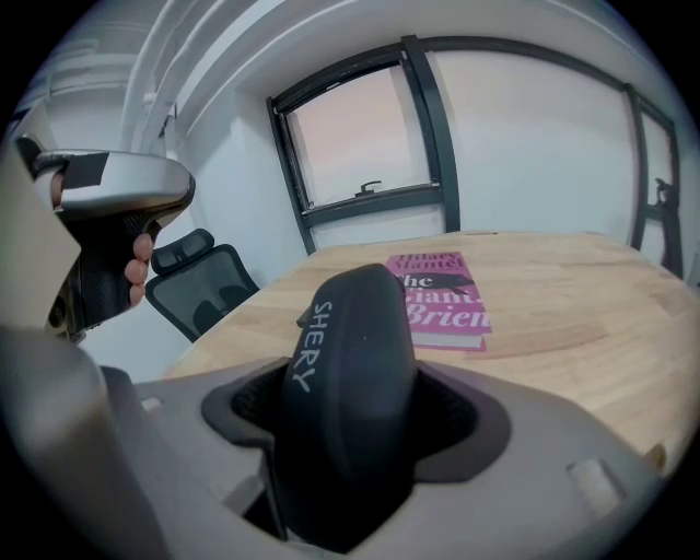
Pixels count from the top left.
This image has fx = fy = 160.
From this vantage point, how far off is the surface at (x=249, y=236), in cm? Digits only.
93.5
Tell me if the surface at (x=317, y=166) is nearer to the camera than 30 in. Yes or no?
No
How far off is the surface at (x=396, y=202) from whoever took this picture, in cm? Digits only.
84.6
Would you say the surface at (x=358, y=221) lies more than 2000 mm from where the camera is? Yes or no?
No
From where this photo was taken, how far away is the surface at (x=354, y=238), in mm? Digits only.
1067
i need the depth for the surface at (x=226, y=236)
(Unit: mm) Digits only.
1021
